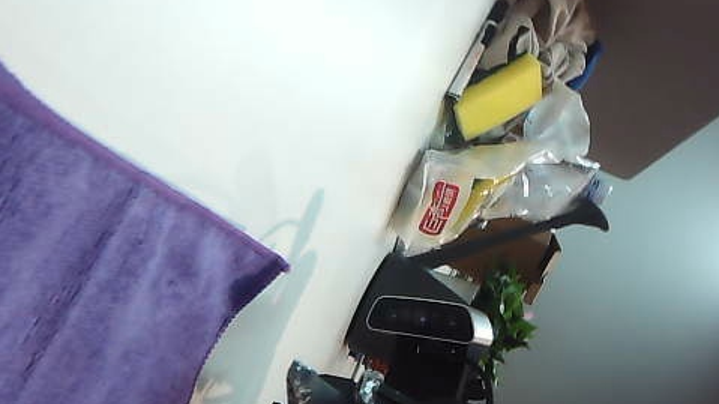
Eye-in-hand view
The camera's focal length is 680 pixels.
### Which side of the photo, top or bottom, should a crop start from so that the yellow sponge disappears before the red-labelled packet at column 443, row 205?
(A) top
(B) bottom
(A) top

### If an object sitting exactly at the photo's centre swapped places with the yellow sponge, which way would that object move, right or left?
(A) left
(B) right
(B) right

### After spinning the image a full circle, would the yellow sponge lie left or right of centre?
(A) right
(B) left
(A) right

